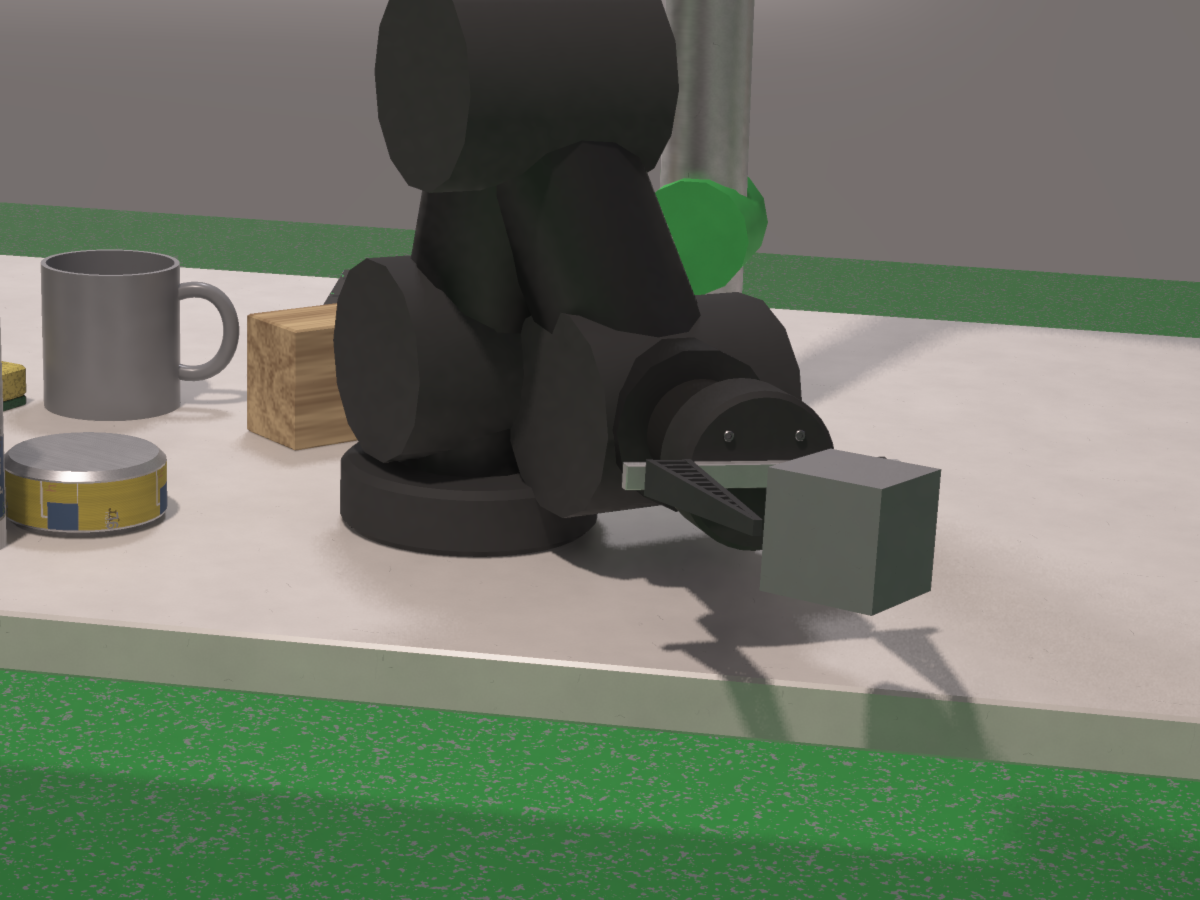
Pixel (462,44) — depth (cm)? I'd say 108 centimeters.
So which is further, the mug seen at (121,334) or the can seen at (85,484)? The mug is the more distant one.
Does the camera see pixel (1016,450) at a greater distance than the block seen at (849,530)? yes
Next, the distance between pixel (954,464) and the can seen at (85,484). Answer in cm. Looks like 52 centimeters.
Compared with pixel (954,464), is pixel (561,581) farther from the camera? no
